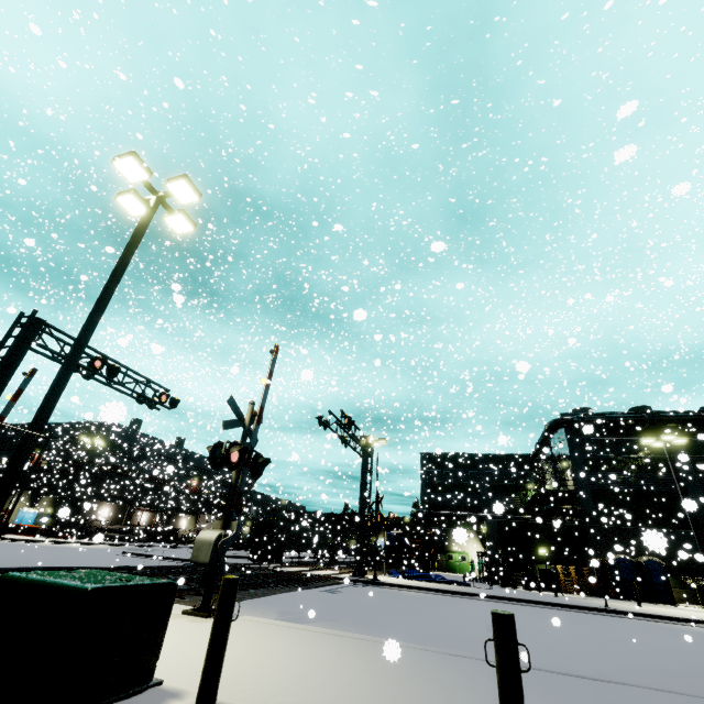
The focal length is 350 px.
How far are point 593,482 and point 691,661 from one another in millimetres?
25991

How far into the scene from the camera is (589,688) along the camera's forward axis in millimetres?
5445

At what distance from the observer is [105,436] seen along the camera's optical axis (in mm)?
50125

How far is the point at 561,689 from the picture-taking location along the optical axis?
529 centimetres

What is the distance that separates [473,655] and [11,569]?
15.2 meters

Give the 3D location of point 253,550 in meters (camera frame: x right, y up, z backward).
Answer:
(-10.31, -20.80, -36.88)

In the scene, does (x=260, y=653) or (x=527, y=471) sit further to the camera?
(x=527, y=471)

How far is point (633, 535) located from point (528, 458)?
19397 mm

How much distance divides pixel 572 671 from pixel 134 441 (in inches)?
2433

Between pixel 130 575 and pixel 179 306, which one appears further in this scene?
pixel 179 306

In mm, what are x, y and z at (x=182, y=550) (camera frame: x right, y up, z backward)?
(-20504, -23955, -42469)

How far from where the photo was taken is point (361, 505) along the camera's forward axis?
81.2 ft

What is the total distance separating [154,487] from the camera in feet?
187

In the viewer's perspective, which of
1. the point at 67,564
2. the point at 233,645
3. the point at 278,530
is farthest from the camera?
the point at 278,530

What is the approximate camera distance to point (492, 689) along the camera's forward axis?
16.4 ft

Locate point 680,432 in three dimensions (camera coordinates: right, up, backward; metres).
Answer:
(29.34, -7.22, -31.45)

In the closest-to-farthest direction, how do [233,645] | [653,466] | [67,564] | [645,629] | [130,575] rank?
[130,575] < [233,645] < [645,629] < [67,564] < [653,466]

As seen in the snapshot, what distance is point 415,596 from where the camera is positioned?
1777 centimetres

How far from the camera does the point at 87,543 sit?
1414 inches

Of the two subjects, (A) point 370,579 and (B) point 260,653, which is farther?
(A) point 370,579

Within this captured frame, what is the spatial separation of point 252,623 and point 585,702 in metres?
6.18

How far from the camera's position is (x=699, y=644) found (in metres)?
11.9

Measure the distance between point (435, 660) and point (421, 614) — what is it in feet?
25.4
